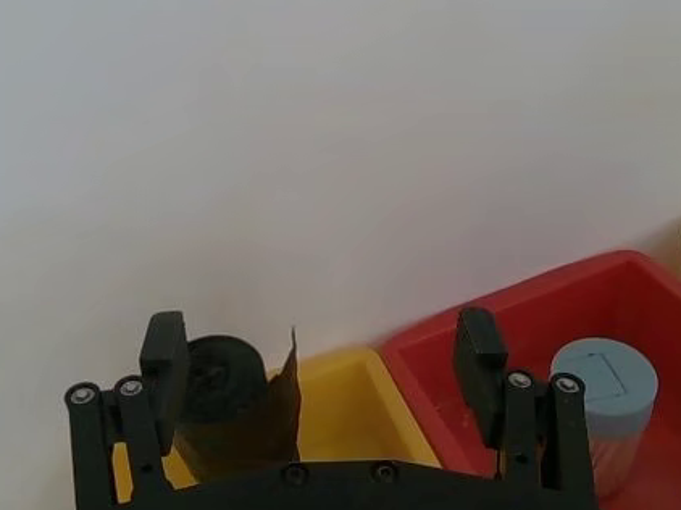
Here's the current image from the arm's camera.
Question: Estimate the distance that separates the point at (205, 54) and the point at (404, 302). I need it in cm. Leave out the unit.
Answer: 19.0

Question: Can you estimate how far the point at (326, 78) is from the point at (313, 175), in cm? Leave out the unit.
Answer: 4.7

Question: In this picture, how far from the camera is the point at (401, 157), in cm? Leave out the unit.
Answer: 32.7

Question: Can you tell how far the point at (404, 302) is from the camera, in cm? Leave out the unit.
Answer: 38.3

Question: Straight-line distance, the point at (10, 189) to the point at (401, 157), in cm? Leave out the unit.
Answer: 18.3

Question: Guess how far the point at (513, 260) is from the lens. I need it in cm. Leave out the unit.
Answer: 40.2

